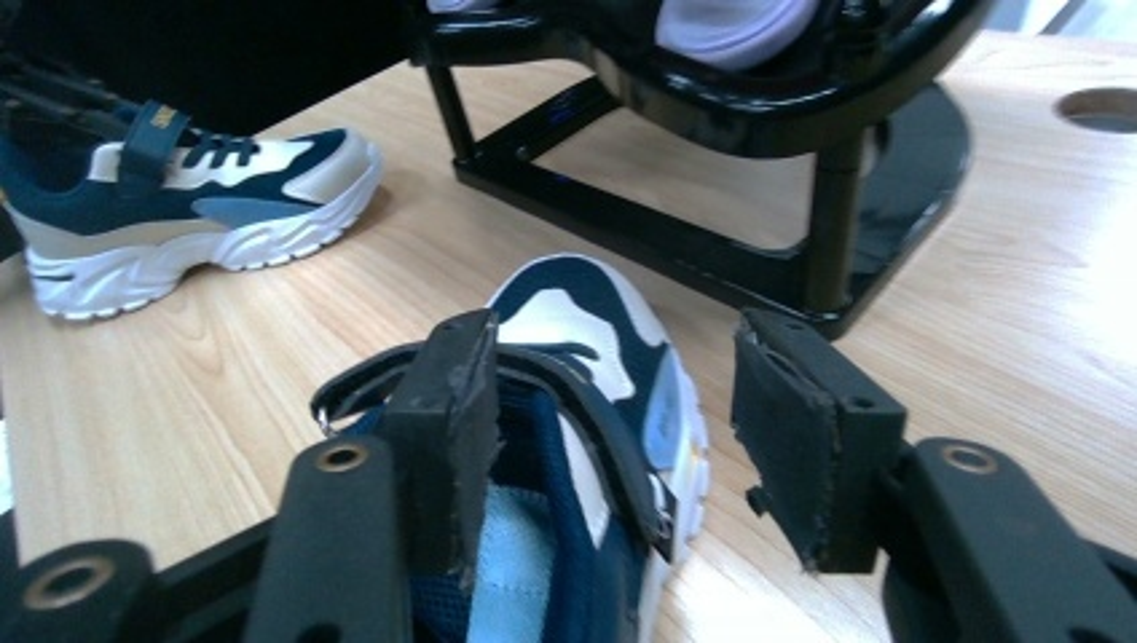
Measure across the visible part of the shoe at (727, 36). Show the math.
True size ≈ 4.7 cm
Edges: (658, 36), (797, 36)
Size in the image = 797 − 658 = 139 px
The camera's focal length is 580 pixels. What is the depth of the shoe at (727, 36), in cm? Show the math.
Depth = focal length × true size / size in the image = 580 × 4.7 / 139 = 19.6 cm
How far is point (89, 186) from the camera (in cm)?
31.1
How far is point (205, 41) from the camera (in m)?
0.997
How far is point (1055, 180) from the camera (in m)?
0.274
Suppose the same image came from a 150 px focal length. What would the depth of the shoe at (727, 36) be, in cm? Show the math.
Depth = focal length × true size / size in the image = 150 × 4.7 / 139 = 5.1 cm
